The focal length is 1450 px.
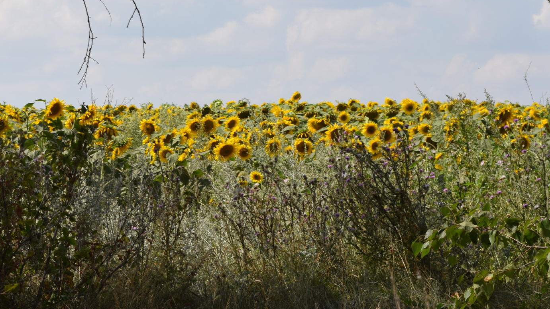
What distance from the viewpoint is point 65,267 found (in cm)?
809

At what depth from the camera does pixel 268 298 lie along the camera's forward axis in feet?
28.9

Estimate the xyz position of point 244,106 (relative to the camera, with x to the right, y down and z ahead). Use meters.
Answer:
(-0.41, -0.65, 19.56)

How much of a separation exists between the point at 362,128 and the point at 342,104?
231 cm

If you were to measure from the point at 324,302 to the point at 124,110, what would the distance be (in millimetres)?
8872

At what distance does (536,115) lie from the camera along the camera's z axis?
50.3 ft

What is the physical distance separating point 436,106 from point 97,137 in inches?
512

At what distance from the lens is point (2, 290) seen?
24.6 ft

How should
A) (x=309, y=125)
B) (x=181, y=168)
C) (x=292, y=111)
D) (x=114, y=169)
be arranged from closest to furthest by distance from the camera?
(x=181, y=168) < (x=114, y=169) < (x=309, y=125) < (x=292, y=111)

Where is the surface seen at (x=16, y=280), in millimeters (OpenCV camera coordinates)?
(-1382, 676, 7747)

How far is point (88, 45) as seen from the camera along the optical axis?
26.9 ft

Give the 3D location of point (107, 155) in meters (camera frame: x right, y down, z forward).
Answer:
(-1.26, 0.01, 10.84)

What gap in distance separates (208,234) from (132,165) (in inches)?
71.4

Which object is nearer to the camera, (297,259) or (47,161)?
(47,161)

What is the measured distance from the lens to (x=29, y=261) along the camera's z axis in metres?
8.03

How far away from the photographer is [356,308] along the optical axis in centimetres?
868

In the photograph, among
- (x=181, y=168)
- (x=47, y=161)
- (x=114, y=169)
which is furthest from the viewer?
(x=114, y=169)

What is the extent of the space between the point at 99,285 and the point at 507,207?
443cm

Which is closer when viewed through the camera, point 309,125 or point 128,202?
point 128,202

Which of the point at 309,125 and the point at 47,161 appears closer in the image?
the point at 47,161

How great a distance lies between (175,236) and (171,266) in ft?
0.82

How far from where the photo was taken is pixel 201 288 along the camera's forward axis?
9477 mm

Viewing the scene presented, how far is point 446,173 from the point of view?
45.2ft
